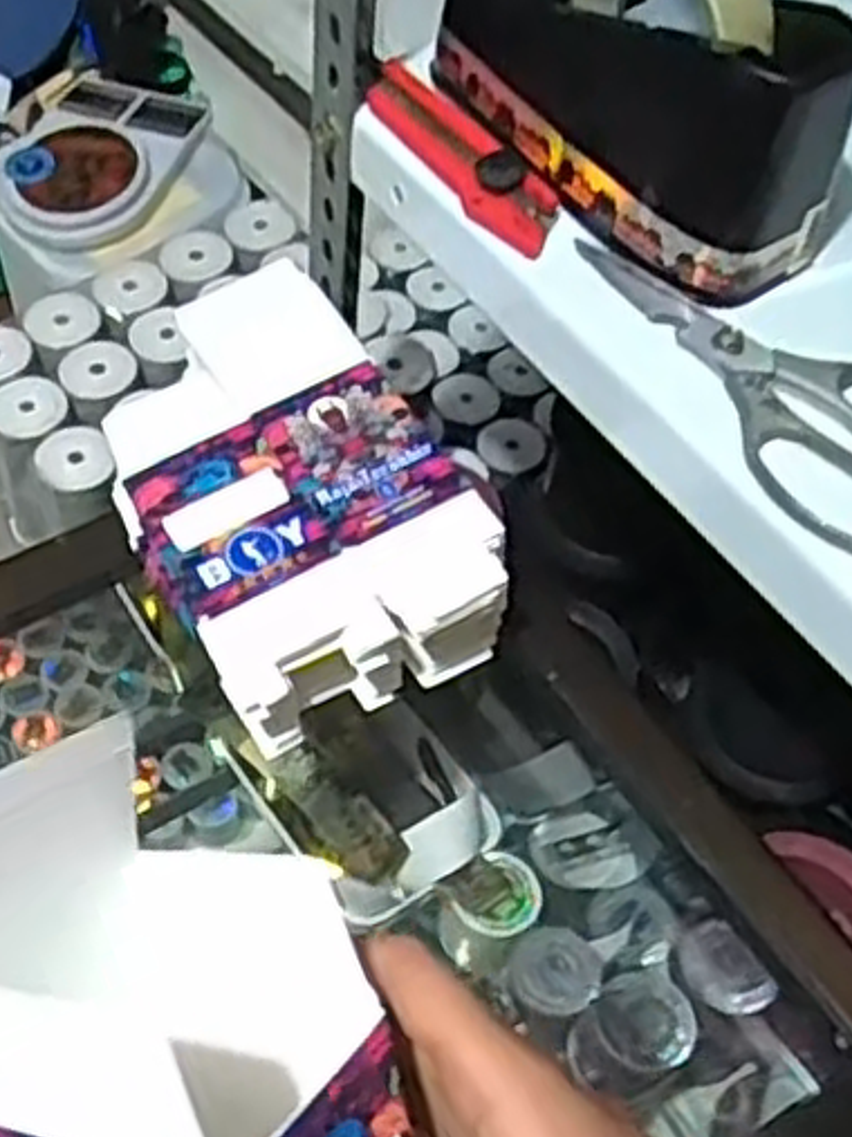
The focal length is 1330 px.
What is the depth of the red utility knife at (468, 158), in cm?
60.3
